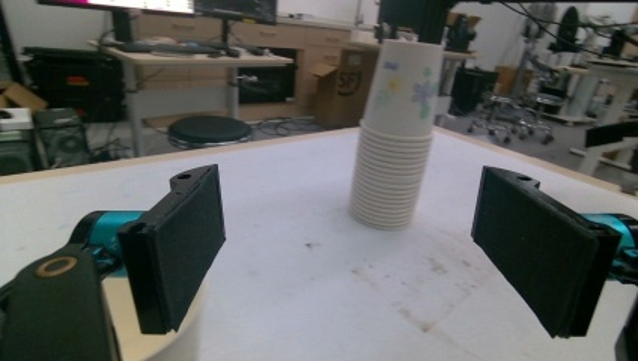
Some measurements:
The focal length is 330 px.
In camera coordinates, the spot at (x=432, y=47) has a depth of 0.273 m.
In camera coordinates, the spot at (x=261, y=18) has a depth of 1.832 m.
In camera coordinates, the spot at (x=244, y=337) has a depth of 0.207 m.
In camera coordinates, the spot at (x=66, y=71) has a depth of 2.110 m.
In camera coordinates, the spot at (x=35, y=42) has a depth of 2.133 m.
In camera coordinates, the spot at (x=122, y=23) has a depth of 1.491 m.
